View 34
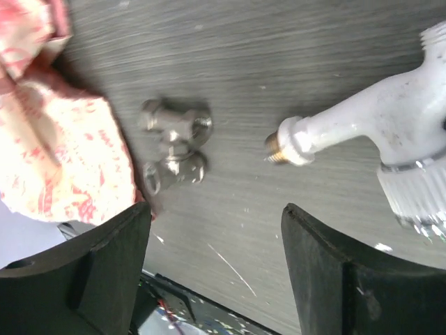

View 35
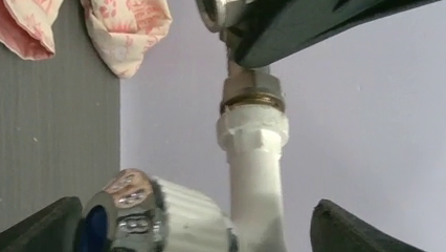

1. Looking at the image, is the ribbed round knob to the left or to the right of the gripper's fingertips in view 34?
right
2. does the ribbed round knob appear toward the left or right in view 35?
left
